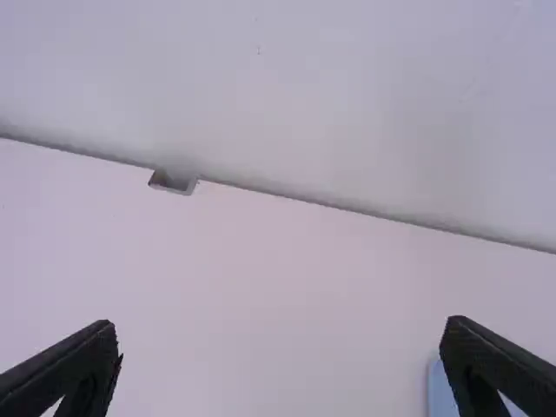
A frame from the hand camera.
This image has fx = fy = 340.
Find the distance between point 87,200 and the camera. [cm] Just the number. 46.0
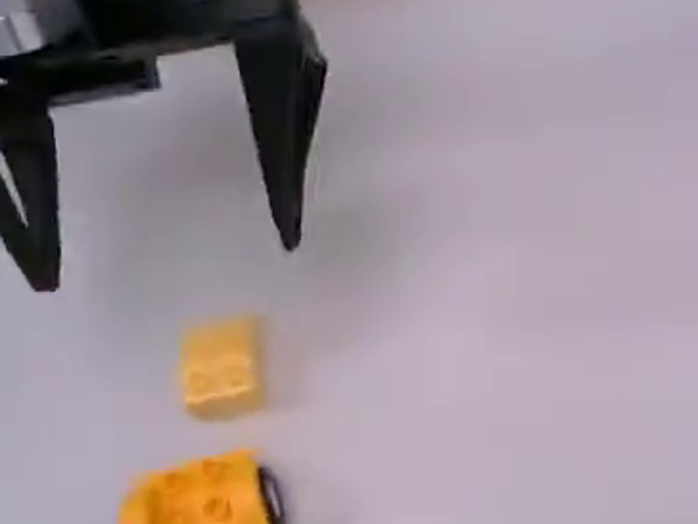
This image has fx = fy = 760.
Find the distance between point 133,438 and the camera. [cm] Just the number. 34.2
